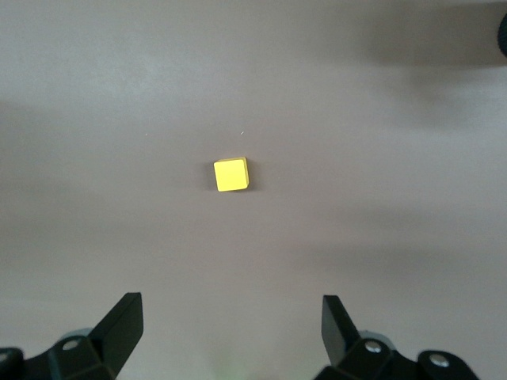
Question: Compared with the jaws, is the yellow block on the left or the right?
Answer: left

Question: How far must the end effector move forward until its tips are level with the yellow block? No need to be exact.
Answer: 14 inches

